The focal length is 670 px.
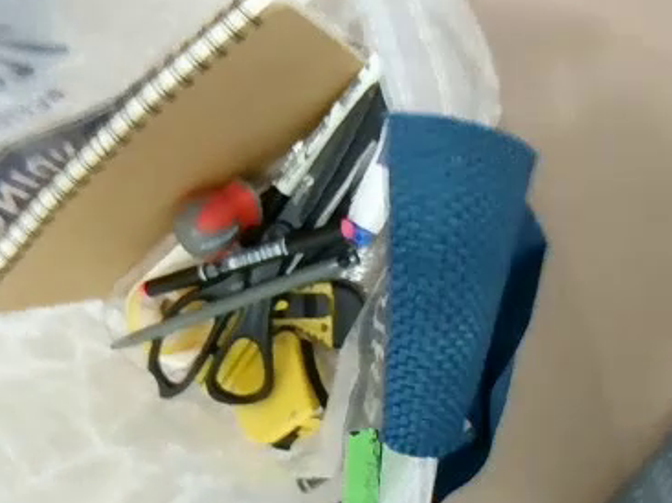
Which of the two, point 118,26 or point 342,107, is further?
point 342,107

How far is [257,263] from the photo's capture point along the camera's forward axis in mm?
324

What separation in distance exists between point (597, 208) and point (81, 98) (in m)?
0.26

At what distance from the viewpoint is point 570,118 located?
1.104 feet

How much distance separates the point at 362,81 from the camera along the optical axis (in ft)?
1.01

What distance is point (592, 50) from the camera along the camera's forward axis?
12.92 inches

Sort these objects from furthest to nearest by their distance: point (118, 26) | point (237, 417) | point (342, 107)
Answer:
point (237, 417), point (342, 107), point (118, 26)

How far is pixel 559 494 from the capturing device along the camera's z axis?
14.45 inches

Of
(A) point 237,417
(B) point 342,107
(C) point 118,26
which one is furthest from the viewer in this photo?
(A) point 237,417

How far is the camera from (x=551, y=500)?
0.37 meters

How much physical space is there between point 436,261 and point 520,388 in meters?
0.29

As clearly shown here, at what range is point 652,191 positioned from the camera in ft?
1.09

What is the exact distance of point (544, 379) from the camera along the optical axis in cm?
35.9

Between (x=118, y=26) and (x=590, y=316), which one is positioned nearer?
(x=118, y=26)

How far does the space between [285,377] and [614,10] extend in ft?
0.87

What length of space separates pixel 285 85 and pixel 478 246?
0.20 m

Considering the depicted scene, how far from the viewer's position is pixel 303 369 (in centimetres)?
34.0

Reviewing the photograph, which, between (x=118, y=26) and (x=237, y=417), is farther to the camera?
(x=237, y=417)

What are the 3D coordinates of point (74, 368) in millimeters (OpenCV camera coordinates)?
(-141, 61, 334)

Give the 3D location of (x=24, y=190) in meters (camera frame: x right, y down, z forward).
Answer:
(-0.131, -0.028, 0.259)

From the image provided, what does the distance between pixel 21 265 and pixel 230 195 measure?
10.6cm

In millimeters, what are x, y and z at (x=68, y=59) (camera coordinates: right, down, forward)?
(-91, -68, 210)

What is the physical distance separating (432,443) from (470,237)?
0.03 metres
